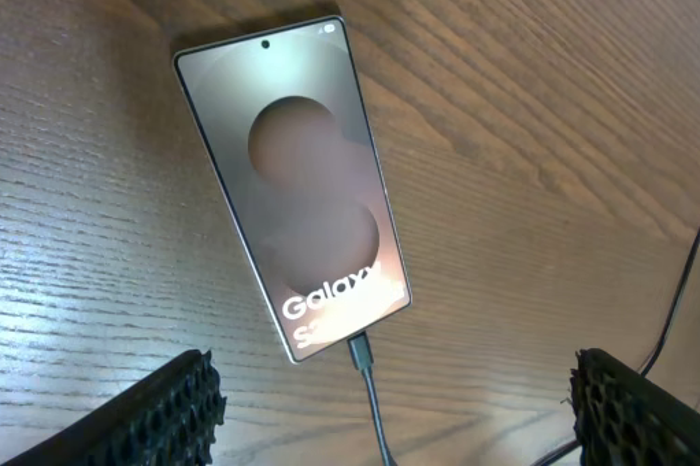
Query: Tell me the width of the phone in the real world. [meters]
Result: 0.076 metres
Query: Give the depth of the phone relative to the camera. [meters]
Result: 0.194 metres
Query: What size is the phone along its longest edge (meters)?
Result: 0.158 metres
